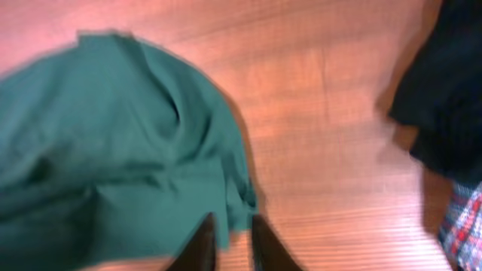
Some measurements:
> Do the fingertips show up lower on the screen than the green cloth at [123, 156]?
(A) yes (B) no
A
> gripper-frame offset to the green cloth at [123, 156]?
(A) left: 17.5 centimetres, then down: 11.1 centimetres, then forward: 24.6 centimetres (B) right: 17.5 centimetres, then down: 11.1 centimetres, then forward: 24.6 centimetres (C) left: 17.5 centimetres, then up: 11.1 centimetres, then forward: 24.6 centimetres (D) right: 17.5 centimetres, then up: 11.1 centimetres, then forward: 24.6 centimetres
A
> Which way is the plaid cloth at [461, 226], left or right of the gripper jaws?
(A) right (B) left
A
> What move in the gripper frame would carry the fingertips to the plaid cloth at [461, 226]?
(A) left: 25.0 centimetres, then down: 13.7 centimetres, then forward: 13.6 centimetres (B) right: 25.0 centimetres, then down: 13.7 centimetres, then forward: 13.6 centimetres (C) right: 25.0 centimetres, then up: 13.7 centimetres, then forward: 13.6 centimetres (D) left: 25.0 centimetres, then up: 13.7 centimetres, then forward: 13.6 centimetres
B
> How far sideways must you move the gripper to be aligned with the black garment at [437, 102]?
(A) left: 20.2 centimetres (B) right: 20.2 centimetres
B
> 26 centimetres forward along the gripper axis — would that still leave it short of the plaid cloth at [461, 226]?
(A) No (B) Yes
A
